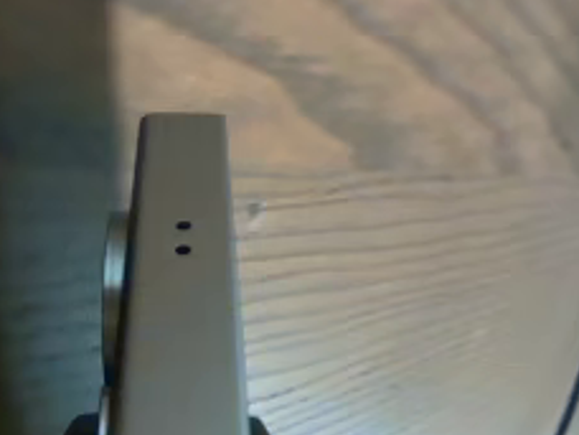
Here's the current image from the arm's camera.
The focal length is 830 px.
<question>How far does the spot at (69, 77) lie from the point of view of this shot (cm)?</question>
<answer>9.1 cm</answer>
<question>Range to the spot at (321, 62) (cm)?</question>
<answer>13.6 cm</answer>
<question>Tell me the distance from the camera to the spot at (473, 97). I need it in cm.</question>
<answer>20.1 cm</answer>
<question>From the camera's point of view, is the spot at (95, 268) or the spot at (328, 329) farther away?</question>
<answer>the spot at (328, 329)</answer>
<question>What distance separates the spot at (499, 303) from the camera (cm)?</question>
<answer>28.5 cm</answer>
